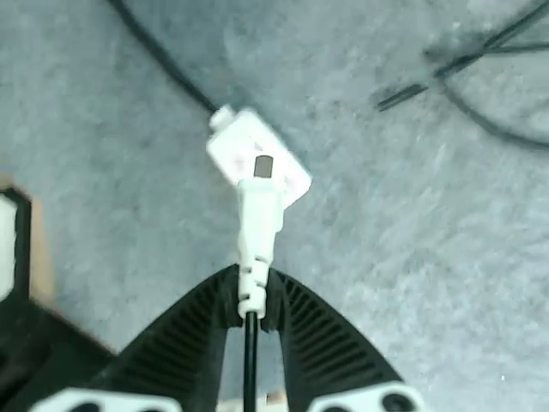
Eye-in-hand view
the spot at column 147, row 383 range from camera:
3.2 inches.
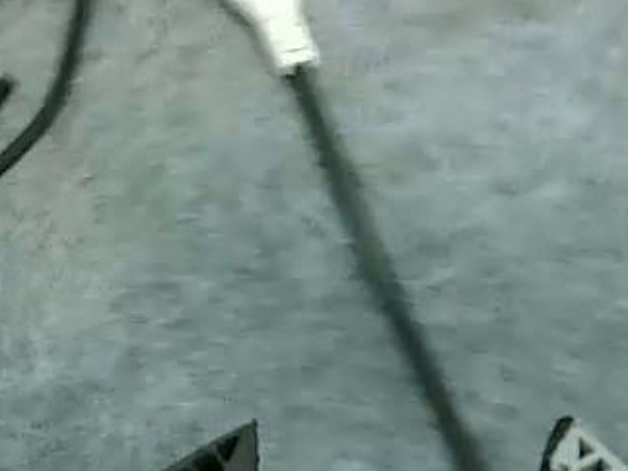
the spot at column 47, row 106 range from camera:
9.7 inches.
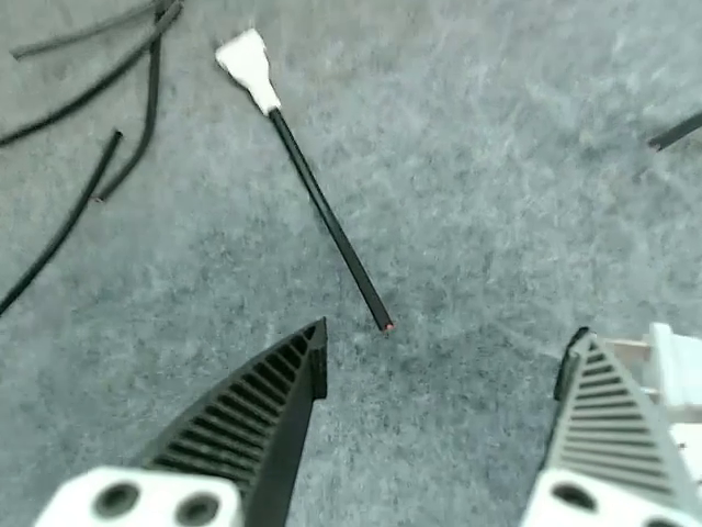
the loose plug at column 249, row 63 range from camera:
9.3 inches.
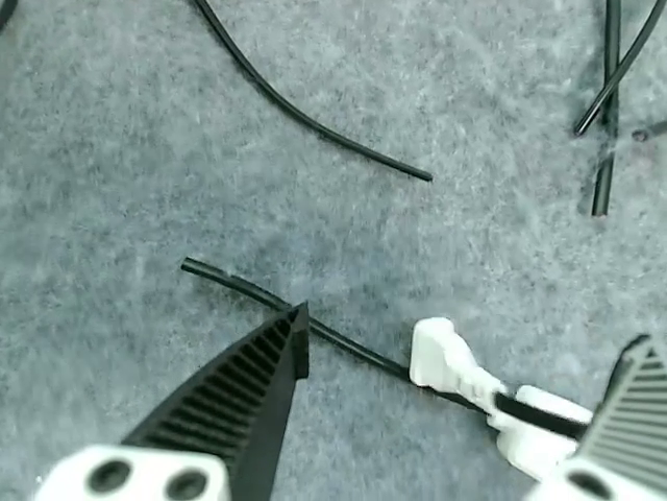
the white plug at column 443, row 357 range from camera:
6.6 inches.
